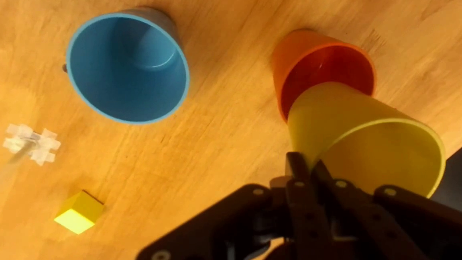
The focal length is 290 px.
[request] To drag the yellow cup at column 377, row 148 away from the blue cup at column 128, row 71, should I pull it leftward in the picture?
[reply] No.
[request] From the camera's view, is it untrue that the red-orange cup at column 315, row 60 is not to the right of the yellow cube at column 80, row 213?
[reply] Yes.
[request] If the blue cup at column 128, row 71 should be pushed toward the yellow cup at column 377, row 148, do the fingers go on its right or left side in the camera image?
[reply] Left.
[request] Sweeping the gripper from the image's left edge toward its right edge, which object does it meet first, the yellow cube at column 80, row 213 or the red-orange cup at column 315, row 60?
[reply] The yellow cube.
